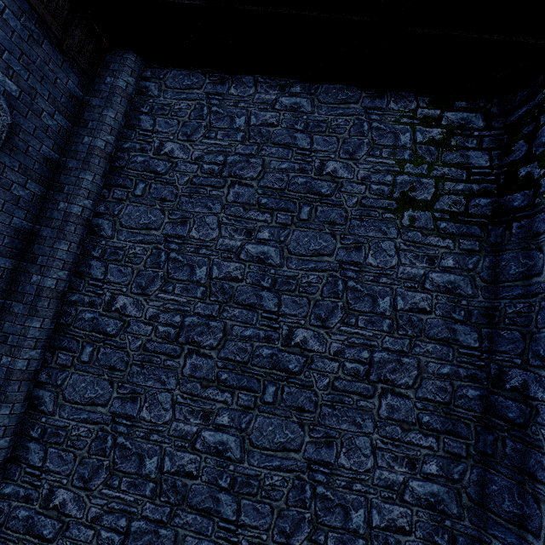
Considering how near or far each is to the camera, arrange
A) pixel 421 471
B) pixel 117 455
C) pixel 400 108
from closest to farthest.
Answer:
pixel 421 471 < pixel 117 455 < pixel 400 108

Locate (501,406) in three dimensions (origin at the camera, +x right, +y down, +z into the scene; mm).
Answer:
(3592, 2099, 4266)

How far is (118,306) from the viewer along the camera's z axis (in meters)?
5.28

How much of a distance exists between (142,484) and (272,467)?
7.34 ft

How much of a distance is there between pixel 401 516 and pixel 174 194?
276 inches

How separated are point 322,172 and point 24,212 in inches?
227

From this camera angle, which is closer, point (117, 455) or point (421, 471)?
point (421, 471)

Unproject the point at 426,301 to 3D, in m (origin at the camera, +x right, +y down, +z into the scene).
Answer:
(2.81, 0.54, 4.98)

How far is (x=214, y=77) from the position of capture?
6.24m

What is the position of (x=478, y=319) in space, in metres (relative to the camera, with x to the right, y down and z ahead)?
(3.61, 0.83, 4.78)

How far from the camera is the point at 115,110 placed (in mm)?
5887

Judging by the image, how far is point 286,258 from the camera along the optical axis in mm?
5293

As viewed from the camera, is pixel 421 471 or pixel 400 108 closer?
pixel 421 471

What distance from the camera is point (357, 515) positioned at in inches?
172

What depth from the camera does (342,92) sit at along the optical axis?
598 cm

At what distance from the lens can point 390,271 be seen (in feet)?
16.8

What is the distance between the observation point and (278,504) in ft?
14.6

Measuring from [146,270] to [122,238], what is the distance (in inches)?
34.9

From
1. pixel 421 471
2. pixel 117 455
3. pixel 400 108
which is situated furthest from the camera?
pixel 400 108

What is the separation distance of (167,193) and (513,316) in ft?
22.0

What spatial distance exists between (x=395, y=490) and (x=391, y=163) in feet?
19.3

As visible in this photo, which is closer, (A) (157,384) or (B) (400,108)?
(A) (157,384)

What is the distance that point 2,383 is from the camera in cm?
478
